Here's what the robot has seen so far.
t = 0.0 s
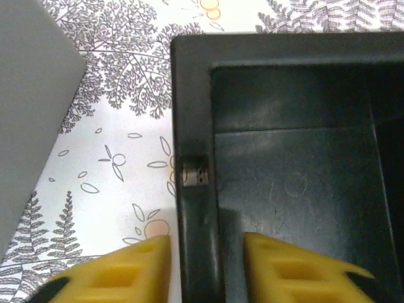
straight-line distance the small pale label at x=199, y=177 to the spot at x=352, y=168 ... 4.5 inches
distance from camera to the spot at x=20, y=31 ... 3.5 inches
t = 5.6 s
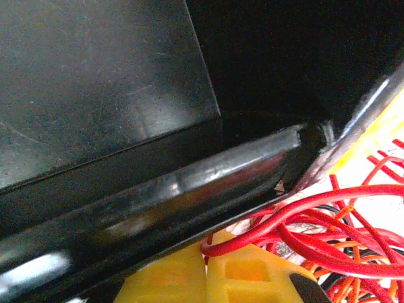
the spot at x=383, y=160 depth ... 5.0 inches
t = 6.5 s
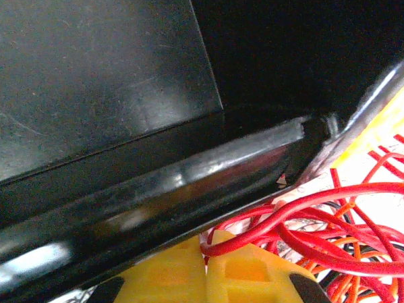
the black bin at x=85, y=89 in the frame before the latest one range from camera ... 3.2 inches
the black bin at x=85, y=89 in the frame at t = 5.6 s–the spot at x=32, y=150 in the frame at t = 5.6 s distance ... 0.9 inches
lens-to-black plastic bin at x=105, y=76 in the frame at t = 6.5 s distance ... 3.2 inches
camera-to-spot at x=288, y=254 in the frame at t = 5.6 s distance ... 4.6 inches
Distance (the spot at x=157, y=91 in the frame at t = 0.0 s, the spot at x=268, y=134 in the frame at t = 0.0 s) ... 2.6 inches
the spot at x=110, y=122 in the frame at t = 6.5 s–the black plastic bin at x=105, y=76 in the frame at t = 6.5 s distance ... 0.6 inches
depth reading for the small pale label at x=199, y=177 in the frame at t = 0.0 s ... 2.5 inches
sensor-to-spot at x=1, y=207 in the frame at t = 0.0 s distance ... 4.5 inches
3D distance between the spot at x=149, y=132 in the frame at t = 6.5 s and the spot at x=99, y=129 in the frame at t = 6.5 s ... 0.6 inches
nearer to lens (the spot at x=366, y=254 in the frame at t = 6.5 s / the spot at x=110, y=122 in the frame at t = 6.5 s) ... the spot at x=110, y=122 in the frame at t = 6.5 s
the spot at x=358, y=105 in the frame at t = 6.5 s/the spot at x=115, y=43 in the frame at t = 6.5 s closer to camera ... the spot at x=358, y=105 in the frame at t = 6.5 s
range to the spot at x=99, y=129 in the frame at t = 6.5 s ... 3.2 inches
